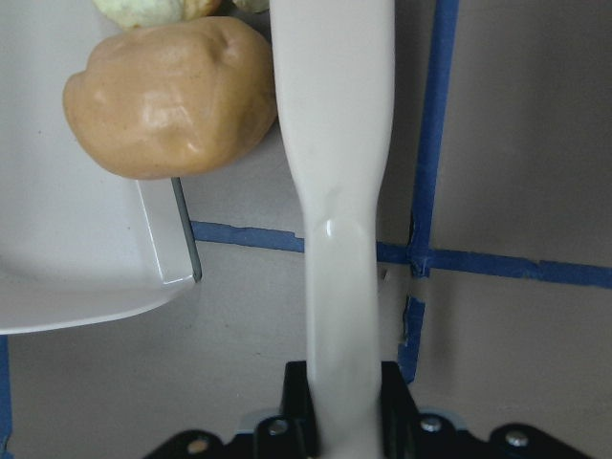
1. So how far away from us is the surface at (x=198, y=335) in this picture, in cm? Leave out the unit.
24.6
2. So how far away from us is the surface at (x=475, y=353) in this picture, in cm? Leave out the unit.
22.3
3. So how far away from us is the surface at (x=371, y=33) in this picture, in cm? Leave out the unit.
14.1
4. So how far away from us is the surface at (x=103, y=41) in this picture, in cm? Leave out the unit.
17.7
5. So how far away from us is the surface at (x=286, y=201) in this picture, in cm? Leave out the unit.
22.4
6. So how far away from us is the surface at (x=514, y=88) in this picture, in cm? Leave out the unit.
19.9
